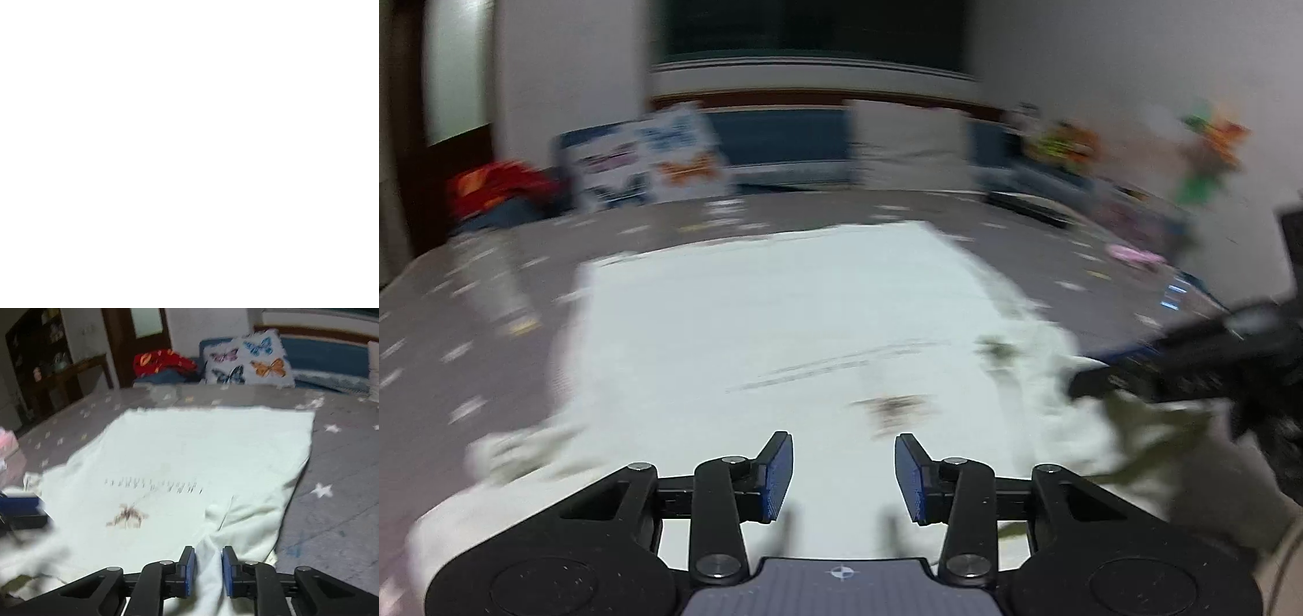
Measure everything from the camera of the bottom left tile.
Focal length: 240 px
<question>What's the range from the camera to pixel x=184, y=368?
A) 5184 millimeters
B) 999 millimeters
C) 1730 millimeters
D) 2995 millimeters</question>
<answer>C</answer>
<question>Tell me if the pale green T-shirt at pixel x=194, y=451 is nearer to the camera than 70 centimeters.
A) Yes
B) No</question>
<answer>A</answer>
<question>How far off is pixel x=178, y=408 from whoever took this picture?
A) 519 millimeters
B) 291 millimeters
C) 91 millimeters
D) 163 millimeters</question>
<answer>A</answer>
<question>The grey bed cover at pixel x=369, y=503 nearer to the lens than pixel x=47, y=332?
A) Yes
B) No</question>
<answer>A</answer>
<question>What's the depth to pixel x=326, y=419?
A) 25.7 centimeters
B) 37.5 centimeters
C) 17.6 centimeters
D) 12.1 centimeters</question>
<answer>B</answer>
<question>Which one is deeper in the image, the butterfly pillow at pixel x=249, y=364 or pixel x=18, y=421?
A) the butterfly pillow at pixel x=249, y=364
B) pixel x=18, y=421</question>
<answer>B</answer>
